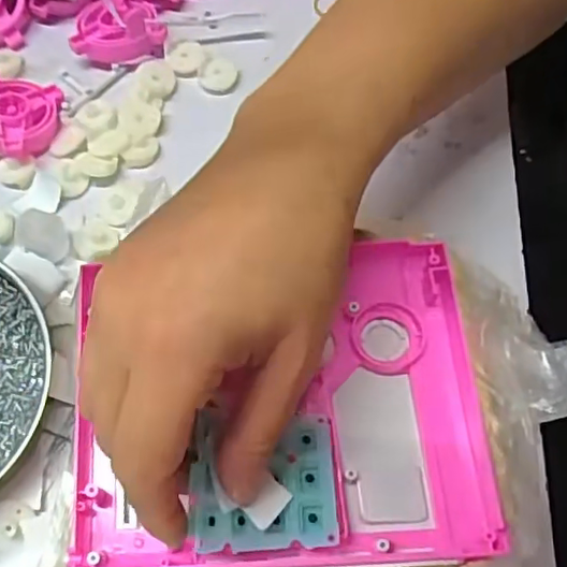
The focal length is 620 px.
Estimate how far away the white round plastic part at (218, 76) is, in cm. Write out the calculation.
Opposite edges: (198, 76), (238, 76)
Physical size: about 2.4 cm
Apparent size = 238 - 198 = 40 px
Depth = focal length * physical size / apparent size = 620 * 2.4 / 40 = 37.2 cm
